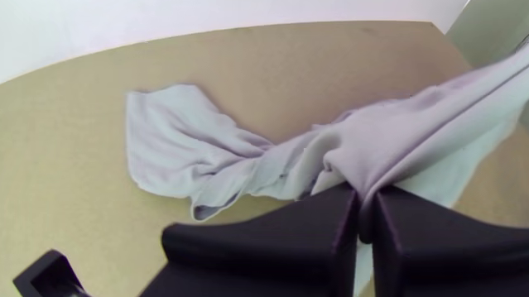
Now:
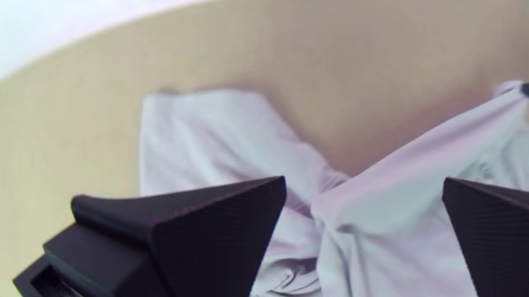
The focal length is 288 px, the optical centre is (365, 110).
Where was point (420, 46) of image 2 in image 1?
[331, 69]
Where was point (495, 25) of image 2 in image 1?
[404, 53]
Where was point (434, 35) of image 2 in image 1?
[343, 61]
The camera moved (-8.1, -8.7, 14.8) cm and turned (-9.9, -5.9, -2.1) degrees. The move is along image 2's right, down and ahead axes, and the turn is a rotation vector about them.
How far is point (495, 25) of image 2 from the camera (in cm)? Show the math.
Match in image 1: (404, 53)
Lens distortion: too large to triangulate
Depth ≈ 50.4 cm
